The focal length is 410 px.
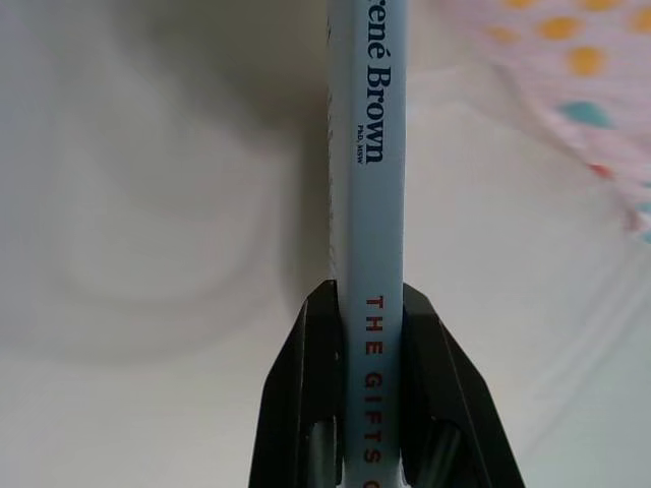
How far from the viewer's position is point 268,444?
2.44 inches

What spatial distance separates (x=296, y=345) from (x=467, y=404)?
0.100 feet

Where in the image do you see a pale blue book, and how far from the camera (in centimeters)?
(375, 153), 7.5 centimeters

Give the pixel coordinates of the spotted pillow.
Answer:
(600,92)

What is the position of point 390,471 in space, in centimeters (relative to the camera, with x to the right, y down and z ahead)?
(1.2, 4.6, 8.0)

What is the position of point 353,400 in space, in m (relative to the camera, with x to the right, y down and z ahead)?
(0.005, 0.030, 0.076)

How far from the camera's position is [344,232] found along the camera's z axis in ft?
0.256

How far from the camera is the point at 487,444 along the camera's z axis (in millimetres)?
61

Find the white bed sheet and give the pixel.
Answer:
[154, 203]

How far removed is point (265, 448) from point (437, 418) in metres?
0.026

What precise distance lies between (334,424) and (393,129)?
0.051m

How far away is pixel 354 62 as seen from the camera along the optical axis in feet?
0.246

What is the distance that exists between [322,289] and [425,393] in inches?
1.37

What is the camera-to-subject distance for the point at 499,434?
6.4 cm

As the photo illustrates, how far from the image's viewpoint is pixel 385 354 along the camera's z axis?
7.5cm

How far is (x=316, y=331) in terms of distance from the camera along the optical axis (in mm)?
78

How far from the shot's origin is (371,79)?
0.244ft
